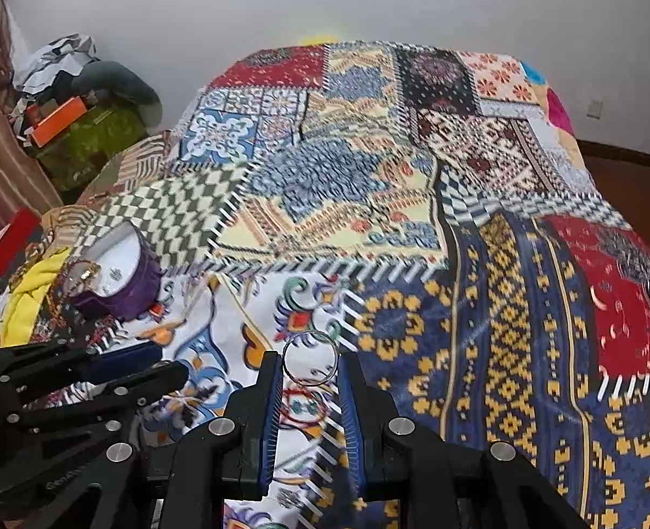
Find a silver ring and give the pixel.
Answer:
(310, 359)

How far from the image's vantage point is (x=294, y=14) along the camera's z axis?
107.0 cm

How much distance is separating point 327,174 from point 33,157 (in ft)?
5.785

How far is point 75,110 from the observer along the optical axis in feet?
3.416

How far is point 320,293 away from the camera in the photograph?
210mm

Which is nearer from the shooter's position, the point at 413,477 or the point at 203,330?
the point at 413,477

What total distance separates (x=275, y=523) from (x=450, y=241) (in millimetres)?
203

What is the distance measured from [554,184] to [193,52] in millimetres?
1510

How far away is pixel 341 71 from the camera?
580 mm

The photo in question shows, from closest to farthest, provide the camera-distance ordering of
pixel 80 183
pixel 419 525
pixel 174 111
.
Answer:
pixel 419 525, pixel 80 183, pixel 174 111

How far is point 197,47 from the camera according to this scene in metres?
1.203

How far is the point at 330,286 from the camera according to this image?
0.690ft

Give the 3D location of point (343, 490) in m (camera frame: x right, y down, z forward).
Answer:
(0.011, 0.117, 0.146)

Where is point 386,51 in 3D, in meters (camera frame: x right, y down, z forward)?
(0.131, -0.430, 0.570)

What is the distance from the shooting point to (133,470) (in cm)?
5.6

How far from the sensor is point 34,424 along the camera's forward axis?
90mm

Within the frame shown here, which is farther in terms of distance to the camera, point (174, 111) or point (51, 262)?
point (174, 111)

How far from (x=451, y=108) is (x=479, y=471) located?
1.873 feet
